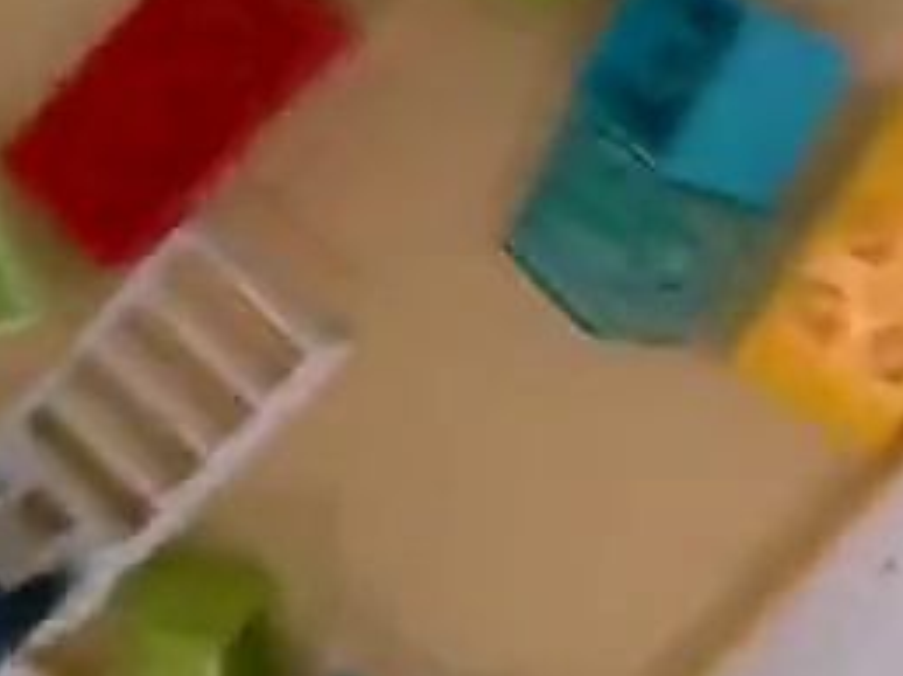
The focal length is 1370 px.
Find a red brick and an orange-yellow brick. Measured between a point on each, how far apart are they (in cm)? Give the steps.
Red brick: at (173, 89), depth: about 25.8 cm
Orange-yellow brick: at (890, 274), depth: about 24.0 cm
Difference across the image: about 13.5 cm
Depth difference = 25.8 - 24.0 = 1.8 cm
Distance = sqrt(difference across the image^2 + depth difference^2) = sqrt(13.5^2 + 1.8^2) = 13.6 cm
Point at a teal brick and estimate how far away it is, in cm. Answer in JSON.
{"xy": [684, 124], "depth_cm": 23.0}
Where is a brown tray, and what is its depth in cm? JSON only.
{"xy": [477, 495], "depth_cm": 28.5}
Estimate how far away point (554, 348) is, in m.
0.28
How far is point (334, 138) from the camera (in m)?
0.28
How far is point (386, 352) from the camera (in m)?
0.28
